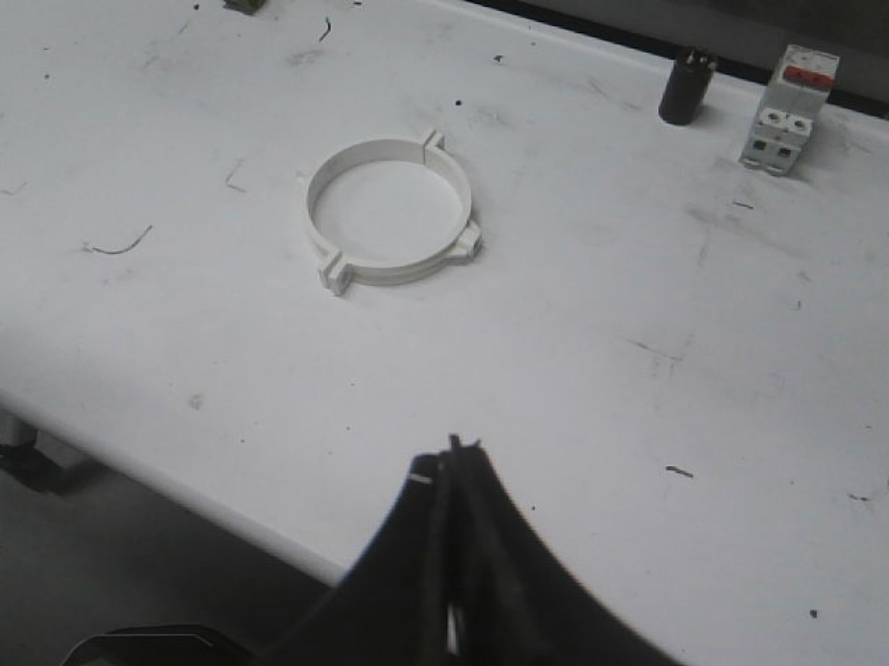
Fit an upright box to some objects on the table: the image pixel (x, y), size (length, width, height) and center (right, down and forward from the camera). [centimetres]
- white plastic ring: [336, 269], [12.5, 11.7, 2.0], [-3.8, -9.0, 48.5] cm

